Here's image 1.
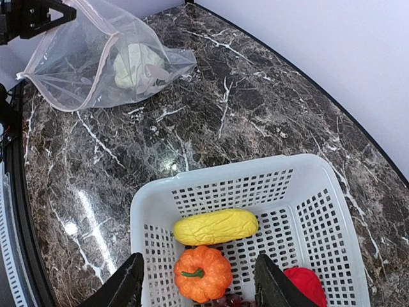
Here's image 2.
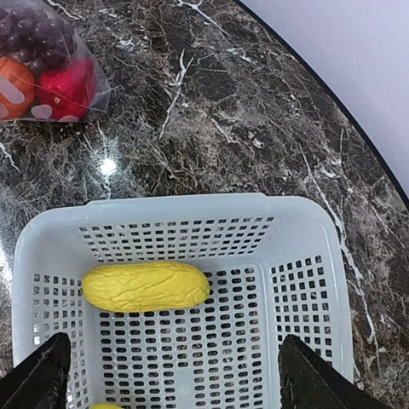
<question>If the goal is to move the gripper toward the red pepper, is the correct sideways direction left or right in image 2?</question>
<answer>Left.</answer>
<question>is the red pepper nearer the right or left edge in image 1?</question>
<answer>Right.</answer>
